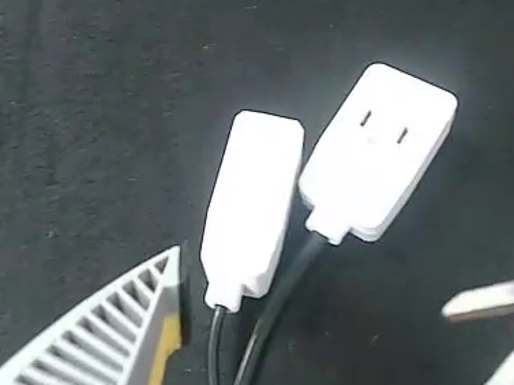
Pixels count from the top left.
- Depth to the small white plug at (254, 190), please. Measure in metres. A rough figure will do. Number only.
= 0.18
- For my lab report, what is the width of the small white plug at (254, 190) (metres)? A rough figure will do. Number only.
= 0.02
- The small white plug at (254, 190) length (metres)? A rough figure will do. Number only.
= 0.06
